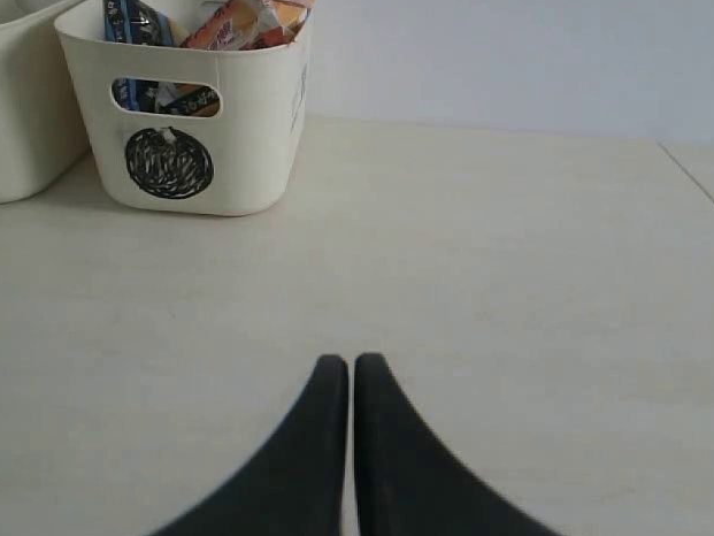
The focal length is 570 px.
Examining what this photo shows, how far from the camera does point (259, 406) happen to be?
32.8 centimetres

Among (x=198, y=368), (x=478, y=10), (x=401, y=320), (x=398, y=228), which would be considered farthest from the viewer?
(x=478, y=10)

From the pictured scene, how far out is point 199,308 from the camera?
0.389 m

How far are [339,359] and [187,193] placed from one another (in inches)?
7.84

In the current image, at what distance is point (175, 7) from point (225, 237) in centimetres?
28.7

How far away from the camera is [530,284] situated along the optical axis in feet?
1.423

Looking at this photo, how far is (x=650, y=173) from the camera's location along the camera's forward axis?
0.601 metres

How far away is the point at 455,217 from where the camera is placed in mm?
504

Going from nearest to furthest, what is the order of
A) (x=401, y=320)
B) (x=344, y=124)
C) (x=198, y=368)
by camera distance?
(x=198, y=368), (x=401, y=320), (x=344, y=124)

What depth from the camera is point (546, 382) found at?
14.05 inches

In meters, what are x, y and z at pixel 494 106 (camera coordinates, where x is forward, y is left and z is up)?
(0.650, -0.160, 0.187)

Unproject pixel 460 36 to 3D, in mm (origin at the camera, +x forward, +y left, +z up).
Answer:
(602, -111, 250)

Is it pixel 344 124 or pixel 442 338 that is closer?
pixel 442 338

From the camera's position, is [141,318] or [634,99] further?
[634,99]

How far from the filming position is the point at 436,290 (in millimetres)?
422

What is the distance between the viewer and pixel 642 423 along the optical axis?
337 mm

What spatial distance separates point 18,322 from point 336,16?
426 millimetres

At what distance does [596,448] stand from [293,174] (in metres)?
0.355

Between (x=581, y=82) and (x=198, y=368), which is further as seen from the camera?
(x=581, y=82)

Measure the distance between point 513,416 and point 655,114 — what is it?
18.85 inches

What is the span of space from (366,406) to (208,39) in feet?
1.456

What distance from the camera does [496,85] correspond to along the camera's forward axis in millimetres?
634

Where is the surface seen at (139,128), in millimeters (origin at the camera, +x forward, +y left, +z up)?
(422, 162, 105)
